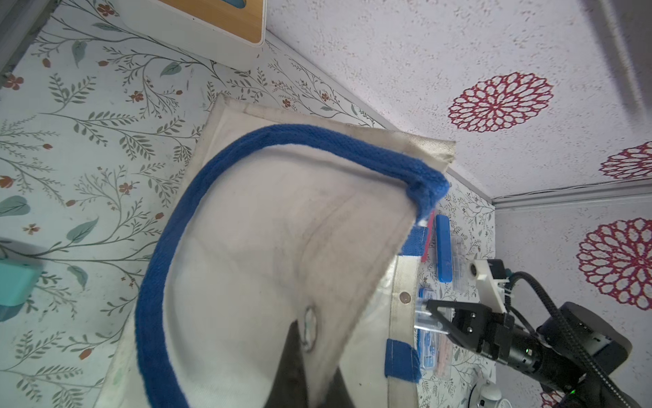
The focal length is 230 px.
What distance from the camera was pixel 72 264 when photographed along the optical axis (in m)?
0.236

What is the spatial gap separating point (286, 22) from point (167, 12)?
0.200 metres

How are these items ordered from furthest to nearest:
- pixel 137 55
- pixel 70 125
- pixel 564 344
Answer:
1. pixel 564 344
2. pixel 137 55
3. pixel 70 125

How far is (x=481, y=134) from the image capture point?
1.939 feet

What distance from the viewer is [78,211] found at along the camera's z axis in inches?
9.61

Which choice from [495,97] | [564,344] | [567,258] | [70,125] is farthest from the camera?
[567,258]

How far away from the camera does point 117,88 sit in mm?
278

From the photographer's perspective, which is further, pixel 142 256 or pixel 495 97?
pixel 495 97

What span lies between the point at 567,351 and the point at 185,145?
1.907ft

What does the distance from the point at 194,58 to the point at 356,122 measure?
31.2cm

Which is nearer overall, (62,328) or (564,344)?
(62,328)

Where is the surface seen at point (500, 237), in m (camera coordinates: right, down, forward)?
(0.624, 0.112, 0.870)

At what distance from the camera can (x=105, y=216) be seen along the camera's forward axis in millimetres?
257

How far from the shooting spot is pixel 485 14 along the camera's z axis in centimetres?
35.1

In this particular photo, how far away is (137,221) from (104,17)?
255 mm

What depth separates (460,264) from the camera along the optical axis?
0.661 metres

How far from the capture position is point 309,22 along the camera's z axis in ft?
1.313

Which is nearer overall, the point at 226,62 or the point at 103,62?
the point at 103,62

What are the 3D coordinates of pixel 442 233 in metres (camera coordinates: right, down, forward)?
(0.294, 0.071, 0.607)

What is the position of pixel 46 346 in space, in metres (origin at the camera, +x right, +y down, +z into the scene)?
(-0.285, 0.137, 0.216)

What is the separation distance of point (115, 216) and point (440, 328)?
0.483 m

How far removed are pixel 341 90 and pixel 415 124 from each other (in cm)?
22.3

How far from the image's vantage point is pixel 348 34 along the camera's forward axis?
0.409 metres
